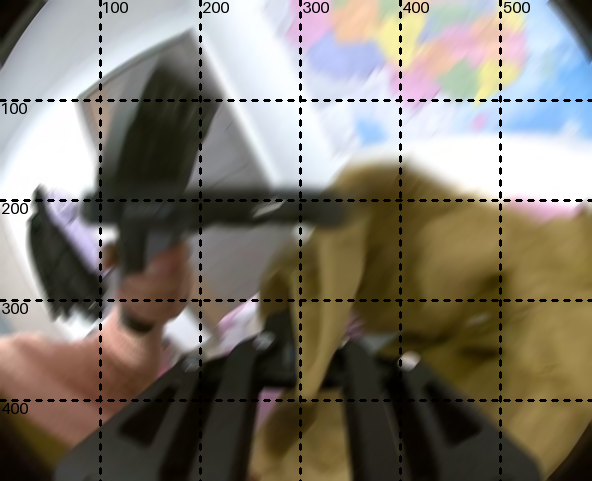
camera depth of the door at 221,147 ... 131.8 centimetres
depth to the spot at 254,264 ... 159.1 centimetres
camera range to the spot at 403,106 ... 37.8 centimetres
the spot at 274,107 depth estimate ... 88.2 centimetres
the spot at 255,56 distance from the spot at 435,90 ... 78.9 centimetres
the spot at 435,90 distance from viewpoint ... 28.8 centimetres
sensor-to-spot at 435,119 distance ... 33.2 centimetres
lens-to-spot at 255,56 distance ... 71.4 centimetres
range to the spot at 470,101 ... 24.1 centimetres
